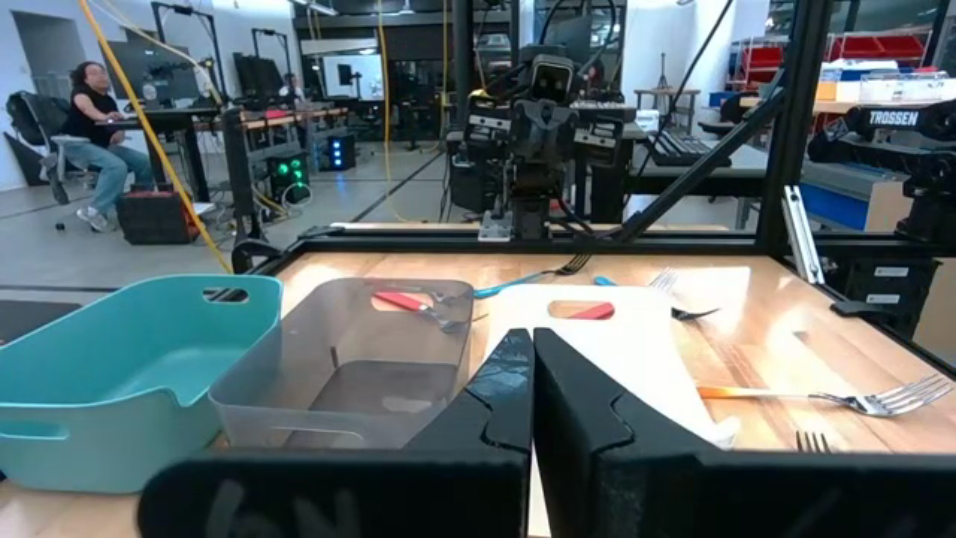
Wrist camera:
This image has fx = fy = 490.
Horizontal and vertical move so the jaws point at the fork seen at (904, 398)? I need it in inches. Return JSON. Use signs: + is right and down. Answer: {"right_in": 13, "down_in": 7}
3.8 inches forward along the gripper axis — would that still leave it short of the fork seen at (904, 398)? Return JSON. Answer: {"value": true}
